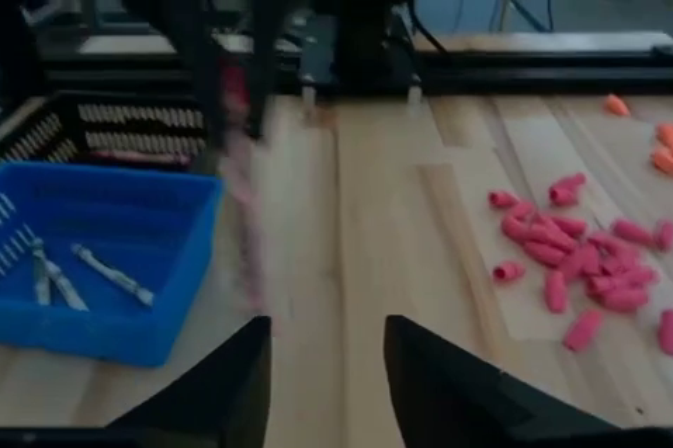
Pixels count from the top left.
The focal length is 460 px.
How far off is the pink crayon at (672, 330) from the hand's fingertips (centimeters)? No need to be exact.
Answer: The pink crayon at (672, 330) is 25 cm away.
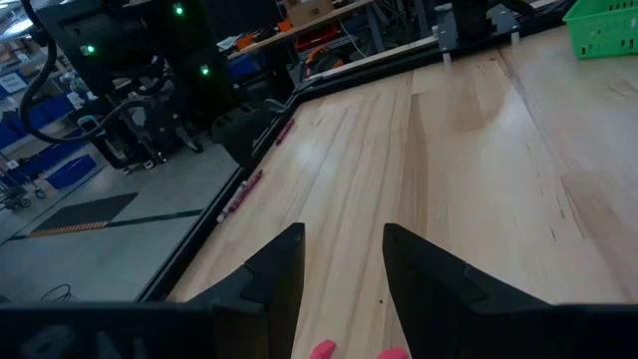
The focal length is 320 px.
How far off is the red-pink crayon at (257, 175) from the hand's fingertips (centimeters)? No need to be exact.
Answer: The red-pink crayon at (257, 175) is 41 cm away.
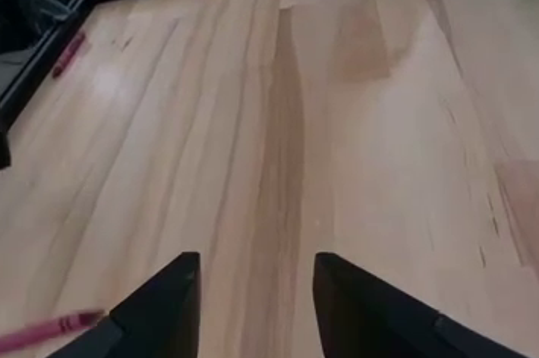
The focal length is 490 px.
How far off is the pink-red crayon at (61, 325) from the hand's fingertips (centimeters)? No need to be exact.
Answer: The pink-red crayon at (61, 325) is 21 cm away.
